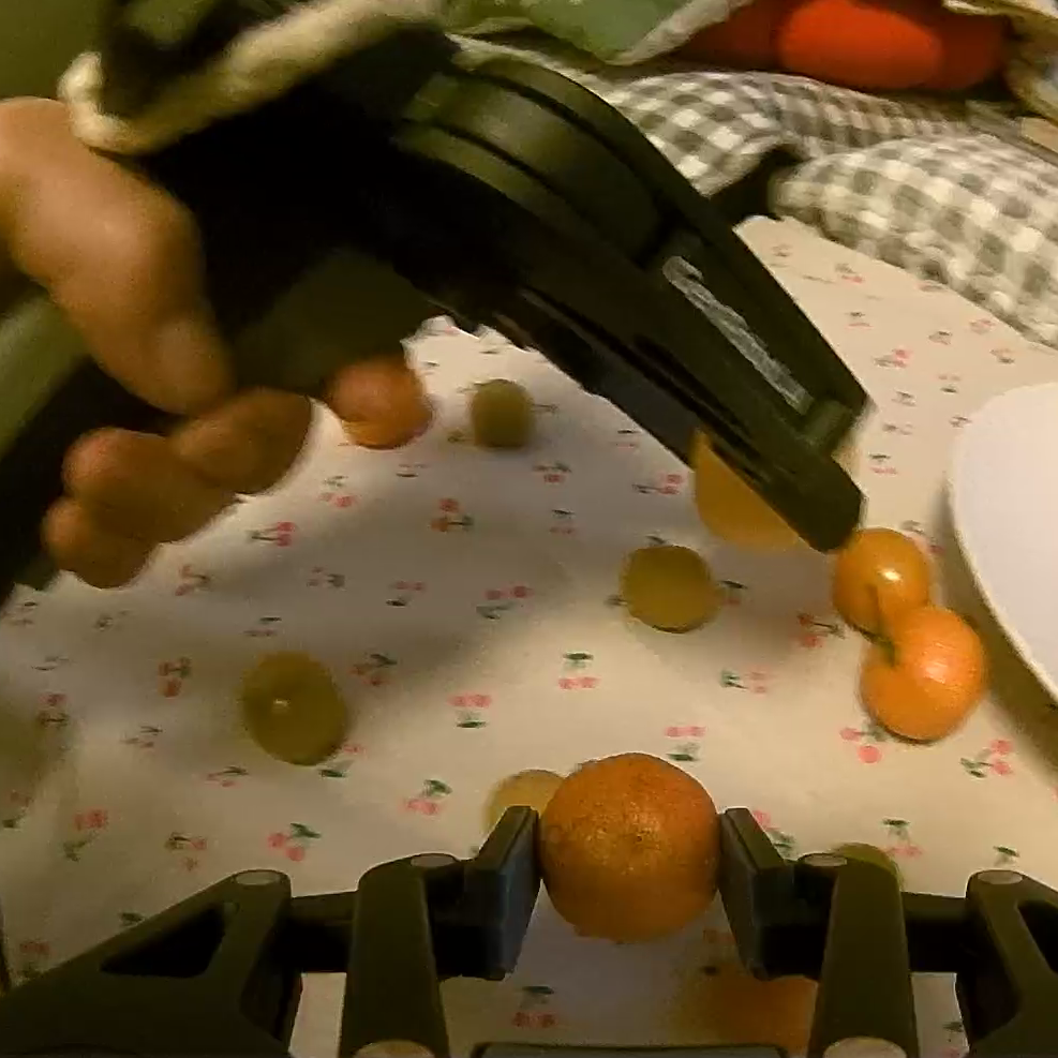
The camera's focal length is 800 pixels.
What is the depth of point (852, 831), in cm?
20.6
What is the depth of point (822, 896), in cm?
9.5
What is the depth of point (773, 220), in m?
0.44
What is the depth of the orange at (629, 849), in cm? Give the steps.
Actual span ≈ 3.2 cm
Edge pixels: (625, 754), (634, 942)
Span in pixels = sqrt((634 - 625)^2 + (942 - 754)^2) = 188 px
Distance = focal length * actual span / span in pixels = 800 * 3.2 / 188 = 13.6 cm
